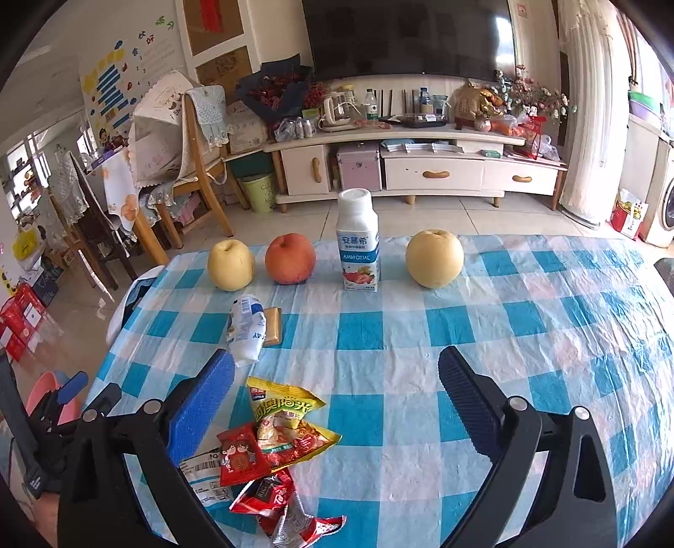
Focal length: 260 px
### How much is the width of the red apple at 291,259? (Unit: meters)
0.08 meters

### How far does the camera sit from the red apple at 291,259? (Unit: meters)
0.36 meters

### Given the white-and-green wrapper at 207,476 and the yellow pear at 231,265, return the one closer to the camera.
the white-and-green wrapper

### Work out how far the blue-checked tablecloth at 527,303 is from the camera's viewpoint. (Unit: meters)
0.29 meters

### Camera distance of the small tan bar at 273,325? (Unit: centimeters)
33 centimeters

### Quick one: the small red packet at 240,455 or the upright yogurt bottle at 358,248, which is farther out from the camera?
the upright yogurt bottle

